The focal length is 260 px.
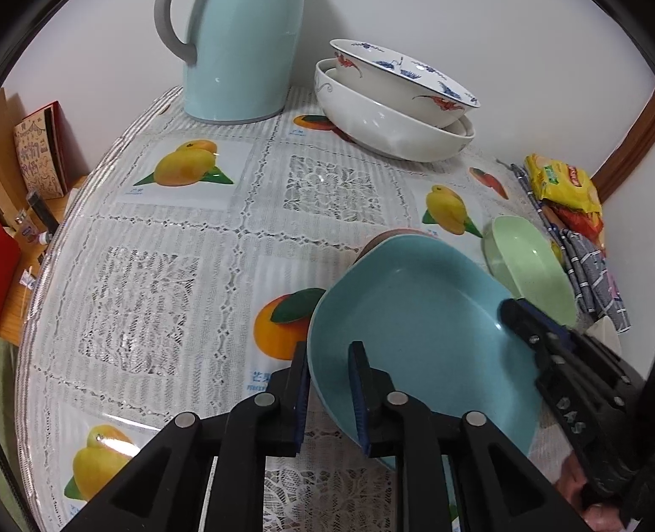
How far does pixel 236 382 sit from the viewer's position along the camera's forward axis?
122 millimetres

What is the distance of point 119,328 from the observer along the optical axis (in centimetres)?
11.4

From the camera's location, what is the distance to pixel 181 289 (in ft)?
0.453

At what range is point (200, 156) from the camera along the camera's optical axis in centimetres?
19.8

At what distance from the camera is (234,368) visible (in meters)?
0.126

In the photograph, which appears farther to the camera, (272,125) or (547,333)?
(272,125)

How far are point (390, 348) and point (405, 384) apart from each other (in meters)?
0.024

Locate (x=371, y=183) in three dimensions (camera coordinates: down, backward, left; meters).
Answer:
(-0.078, -0.232, -0.041)

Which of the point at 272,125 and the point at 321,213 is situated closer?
the point at 321,213

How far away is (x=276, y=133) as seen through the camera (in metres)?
0.241

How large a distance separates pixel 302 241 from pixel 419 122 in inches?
5.59

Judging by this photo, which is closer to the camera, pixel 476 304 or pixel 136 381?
pixel 136 381

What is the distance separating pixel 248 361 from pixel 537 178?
0.531 m

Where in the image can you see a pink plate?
[390, 234]

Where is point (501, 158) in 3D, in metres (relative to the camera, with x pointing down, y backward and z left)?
(-0.231, -0.417, -0.358)

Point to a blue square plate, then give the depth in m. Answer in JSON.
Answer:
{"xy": [416, 320], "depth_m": 0.152}

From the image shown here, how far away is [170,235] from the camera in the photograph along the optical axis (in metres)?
0.153

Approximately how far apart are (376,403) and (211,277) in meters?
0.120

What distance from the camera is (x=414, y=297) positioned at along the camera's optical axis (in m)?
0.157
